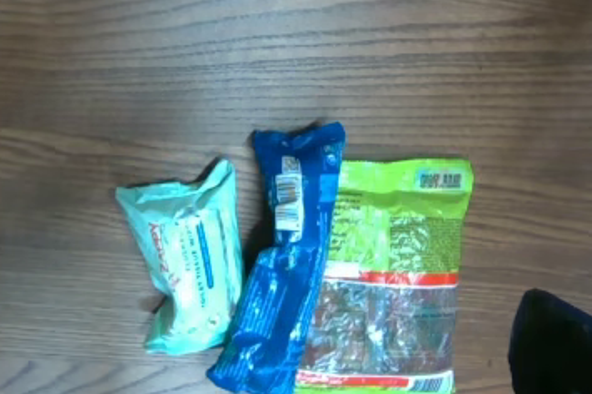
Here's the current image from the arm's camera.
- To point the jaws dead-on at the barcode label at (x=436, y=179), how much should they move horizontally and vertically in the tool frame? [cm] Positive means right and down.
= [15.8, 13.3]
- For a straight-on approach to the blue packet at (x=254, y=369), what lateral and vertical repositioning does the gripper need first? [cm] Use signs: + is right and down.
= [2.5, 22.7]
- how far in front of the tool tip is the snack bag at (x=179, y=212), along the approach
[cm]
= 21.3
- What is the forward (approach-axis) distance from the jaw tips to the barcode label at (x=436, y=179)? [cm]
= 26.5
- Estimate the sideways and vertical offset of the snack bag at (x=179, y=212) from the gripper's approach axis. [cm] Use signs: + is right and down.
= [-2.4, 12.6]
